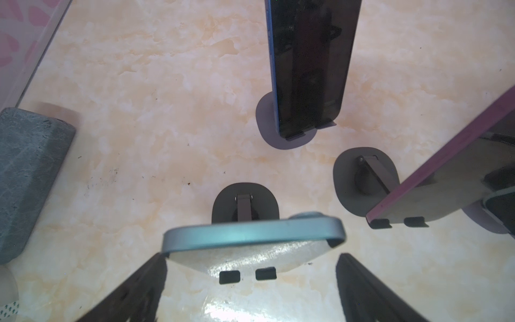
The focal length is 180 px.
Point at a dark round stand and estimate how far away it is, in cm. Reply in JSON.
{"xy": [231, 201], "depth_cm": 22.3}
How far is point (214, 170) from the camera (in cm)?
23.3
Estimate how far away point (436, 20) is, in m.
0.28
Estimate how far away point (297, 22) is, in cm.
12.3
